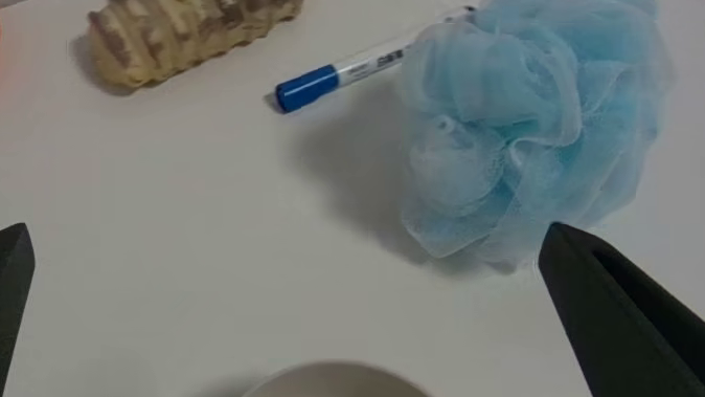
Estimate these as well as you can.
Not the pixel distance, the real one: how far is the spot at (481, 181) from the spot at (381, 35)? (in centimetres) I get 19.0 cm.
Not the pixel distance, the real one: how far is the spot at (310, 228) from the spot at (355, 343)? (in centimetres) I get 7.5 cm.
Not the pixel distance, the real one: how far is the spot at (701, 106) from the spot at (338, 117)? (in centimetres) I get 22.6 cm.
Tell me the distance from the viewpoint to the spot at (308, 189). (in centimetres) 41.8 cm or so.
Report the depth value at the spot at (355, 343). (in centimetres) 36.5 cm, roughly.
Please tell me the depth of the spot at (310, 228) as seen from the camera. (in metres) The spot at (310, 228) sits about 0.402 m away.
